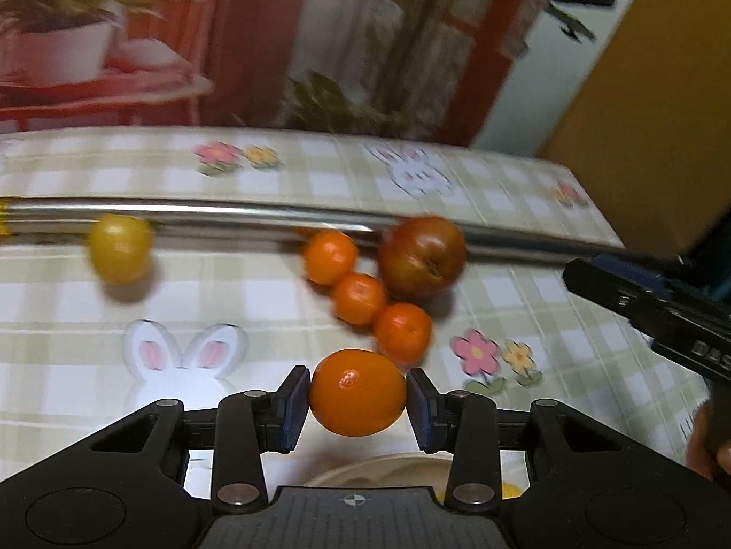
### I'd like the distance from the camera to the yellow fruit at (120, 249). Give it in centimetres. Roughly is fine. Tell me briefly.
Along the camera's viewing axis, the yellow fruit at (120, 249) is 21 centimetres out.

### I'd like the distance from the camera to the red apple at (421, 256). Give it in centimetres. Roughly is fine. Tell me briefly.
Along the camera's viewing axis, the red apple at (421, 256) is 25 centimetres out.

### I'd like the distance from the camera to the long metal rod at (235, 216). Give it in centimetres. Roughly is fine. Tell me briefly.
Along the camera's viewing axis, the long metal rod at (235, 216) is 26 centimetres out.

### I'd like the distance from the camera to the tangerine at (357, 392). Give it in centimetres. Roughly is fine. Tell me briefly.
Along the camera's viewing axis, the tangerine at (357, 392) is 13 centimetres out.

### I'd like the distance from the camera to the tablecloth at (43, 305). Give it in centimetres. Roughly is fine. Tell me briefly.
Along the camera's viewing axis, the tablecloth at (43, 305) is 20 centimetres out.

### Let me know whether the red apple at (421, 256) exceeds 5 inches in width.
nope

